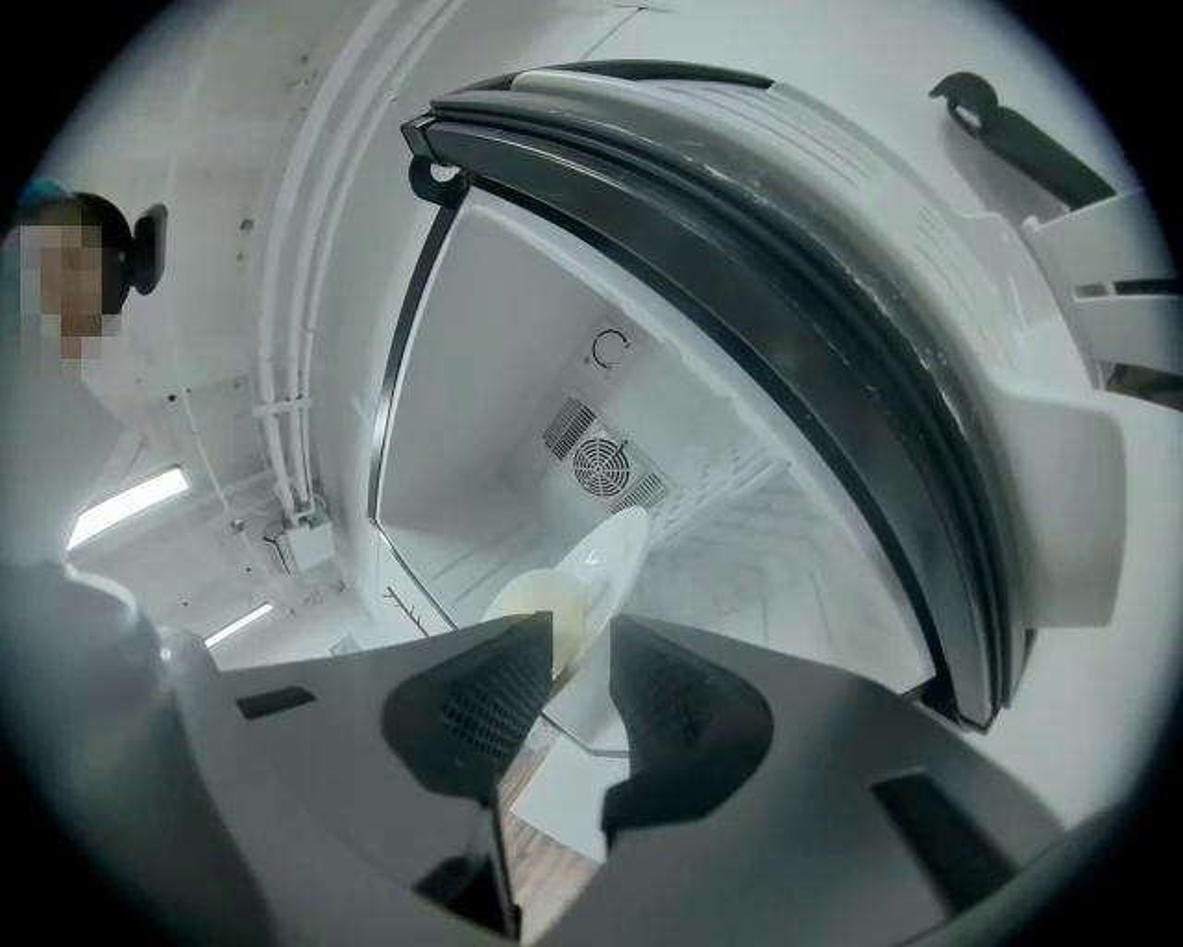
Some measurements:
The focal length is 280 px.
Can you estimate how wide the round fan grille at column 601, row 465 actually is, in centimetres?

7.6 centimetres

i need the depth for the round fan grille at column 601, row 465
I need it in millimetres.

368 millimetres

